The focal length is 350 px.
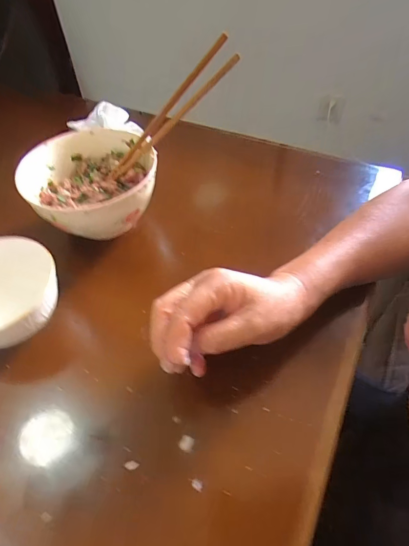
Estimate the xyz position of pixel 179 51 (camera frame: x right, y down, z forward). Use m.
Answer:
(-0.045, -0.397, 0.627)

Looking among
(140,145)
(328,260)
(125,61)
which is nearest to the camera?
(328,260)

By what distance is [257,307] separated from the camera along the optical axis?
0.264 meters

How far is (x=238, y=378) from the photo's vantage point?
1.183 ft

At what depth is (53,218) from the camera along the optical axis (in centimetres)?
35.7

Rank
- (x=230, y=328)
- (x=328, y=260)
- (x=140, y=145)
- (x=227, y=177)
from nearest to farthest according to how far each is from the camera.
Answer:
1. (x=230, y=328)
2. (x=328, y=260)
3. (x=140, y=145)
4. (x=227, y=177)

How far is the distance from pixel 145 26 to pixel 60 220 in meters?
0.462

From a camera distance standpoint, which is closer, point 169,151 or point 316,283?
point 316,283

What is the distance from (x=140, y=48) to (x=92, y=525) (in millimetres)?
752

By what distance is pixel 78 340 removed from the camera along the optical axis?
15.45 inches

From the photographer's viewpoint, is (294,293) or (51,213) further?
(51,213)

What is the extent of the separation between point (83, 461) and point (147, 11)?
61.0 centimetres

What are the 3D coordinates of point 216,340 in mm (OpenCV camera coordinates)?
(9, 50, 257)

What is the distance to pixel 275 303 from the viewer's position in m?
0.272

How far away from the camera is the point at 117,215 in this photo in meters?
0.369

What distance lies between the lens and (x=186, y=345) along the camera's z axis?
0.825 feet

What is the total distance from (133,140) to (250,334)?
28.7 cm

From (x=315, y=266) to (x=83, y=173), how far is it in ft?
0.972

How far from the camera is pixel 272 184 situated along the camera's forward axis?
1.695ft

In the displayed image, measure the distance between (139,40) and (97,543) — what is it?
0.767 m

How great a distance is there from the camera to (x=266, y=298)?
0.270 metres

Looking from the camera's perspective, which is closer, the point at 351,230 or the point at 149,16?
the point at 351,230

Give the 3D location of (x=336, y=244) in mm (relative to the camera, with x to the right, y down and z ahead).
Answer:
(128, -27, 341)
